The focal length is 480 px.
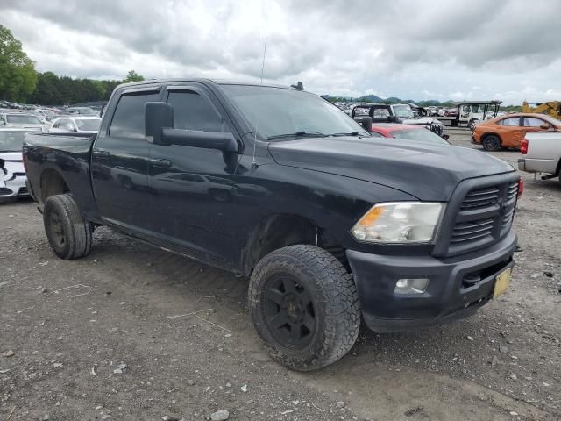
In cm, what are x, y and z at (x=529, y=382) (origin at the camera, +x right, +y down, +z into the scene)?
(160, 111, 306)

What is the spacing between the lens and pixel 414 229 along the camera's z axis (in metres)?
2.67

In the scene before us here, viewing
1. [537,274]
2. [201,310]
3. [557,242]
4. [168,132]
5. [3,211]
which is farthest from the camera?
[3,211]

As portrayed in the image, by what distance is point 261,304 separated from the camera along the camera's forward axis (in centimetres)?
321

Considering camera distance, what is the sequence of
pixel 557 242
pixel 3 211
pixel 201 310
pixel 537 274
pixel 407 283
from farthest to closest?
pixel 3 211
pixel 557 242
pixel 537 274
pixel 201 310
pixel 407 283

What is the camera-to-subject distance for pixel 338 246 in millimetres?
3191

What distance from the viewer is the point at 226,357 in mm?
3324

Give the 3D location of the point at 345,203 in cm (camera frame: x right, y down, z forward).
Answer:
(38, -4, 279)

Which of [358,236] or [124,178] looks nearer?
[358,236]

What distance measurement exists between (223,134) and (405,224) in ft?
4.71

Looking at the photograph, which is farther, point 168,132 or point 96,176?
point 96,176

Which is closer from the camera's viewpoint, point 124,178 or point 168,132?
point 168,132

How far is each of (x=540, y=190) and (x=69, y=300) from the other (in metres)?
9.51

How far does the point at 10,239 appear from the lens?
6.31 m

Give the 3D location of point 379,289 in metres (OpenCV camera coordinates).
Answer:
(0.55, 0.45, 2.68)

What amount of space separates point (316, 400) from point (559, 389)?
1.55 meters

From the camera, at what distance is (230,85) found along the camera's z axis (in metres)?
3.83

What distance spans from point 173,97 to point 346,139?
1554mm

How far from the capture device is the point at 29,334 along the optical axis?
3.59m

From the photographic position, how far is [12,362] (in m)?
3.19

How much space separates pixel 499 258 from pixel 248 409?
5.93 feet

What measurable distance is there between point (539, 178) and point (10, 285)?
11678mm

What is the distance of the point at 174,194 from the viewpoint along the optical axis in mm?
3805
